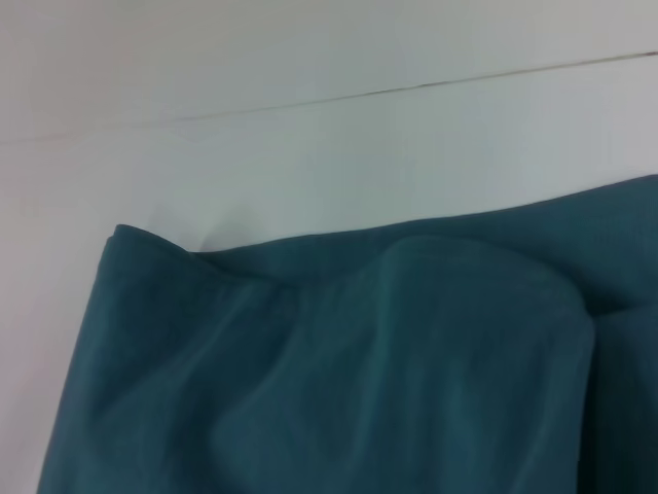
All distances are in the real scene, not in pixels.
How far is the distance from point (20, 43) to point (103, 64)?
165mm

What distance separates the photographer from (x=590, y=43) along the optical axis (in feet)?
0.962

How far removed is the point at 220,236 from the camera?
0.349 metres

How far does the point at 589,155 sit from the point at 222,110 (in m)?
0.233

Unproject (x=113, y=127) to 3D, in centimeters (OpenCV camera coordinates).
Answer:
(-16.1, -9.0, 45.8)

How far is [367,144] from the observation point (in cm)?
33.0

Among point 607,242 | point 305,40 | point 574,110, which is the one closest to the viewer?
point 607,242

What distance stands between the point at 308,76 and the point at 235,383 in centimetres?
19.5

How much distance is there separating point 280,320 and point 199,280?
0.055m

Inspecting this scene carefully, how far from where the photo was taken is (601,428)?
0.696 feet

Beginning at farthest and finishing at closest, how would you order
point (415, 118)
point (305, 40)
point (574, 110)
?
point (305, 40), point (415, 118), point (574, 110)

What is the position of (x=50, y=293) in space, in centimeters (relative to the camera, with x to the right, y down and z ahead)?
(-17.9, 2.8, 39.7)

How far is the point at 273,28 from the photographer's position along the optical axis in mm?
422

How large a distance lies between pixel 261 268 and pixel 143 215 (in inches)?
4.52

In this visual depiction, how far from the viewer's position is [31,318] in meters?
0.394

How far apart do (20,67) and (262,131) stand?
0.341 meters

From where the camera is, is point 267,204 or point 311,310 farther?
point 267,204

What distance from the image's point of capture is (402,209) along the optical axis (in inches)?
11.74

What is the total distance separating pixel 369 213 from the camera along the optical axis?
0.306 meters

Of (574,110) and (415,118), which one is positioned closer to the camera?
(574,110)

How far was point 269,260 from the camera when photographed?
316 millimetres

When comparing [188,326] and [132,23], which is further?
[132,23]

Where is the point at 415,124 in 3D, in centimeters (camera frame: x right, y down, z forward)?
(4.2, -6.5, 32.0)
